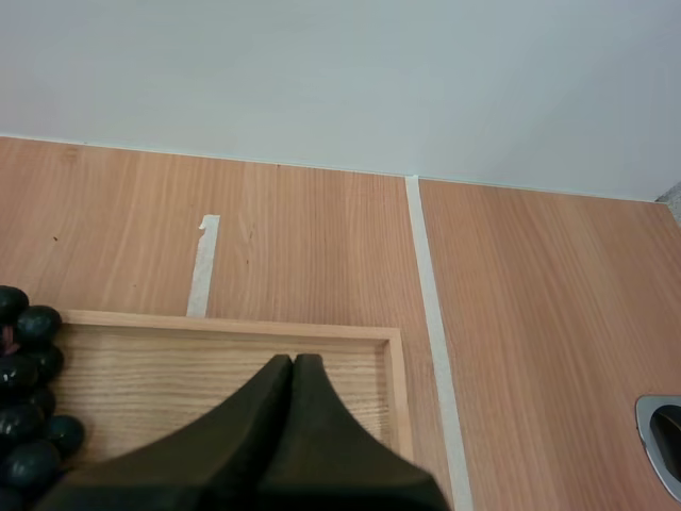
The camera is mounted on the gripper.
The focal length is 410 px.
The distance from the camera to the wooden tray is 23.4 centimetres.
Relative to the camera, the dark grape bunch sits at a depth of 18.1 centimetres.
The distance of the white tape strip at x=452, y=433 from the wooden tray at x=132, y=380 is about 19.6 centimetres.
